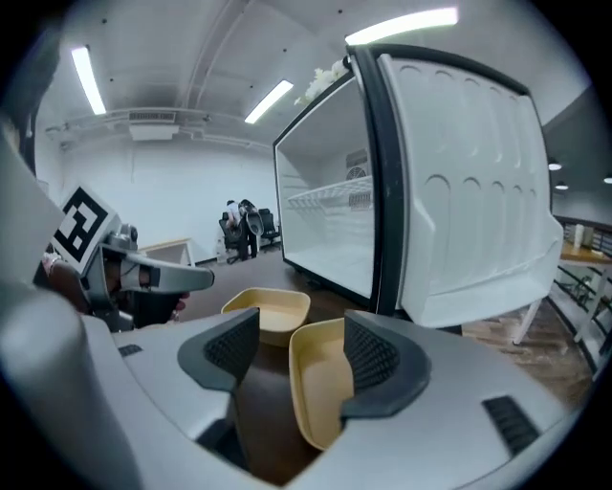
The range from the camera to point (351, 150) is 44.4cm.
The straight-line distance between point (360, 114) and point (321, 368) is 51.1cm.
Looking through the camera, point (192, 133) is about 208.1cm away.
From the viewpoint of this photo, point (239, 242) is 288.0cm away.
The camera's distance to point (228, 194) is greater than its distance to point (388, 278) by 301.2cm.
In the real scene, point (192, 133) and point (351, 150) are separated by 345.6cm, point to point.
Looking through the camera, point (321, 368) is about 16.4cm away.
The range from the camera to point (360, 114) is 27.2cm.
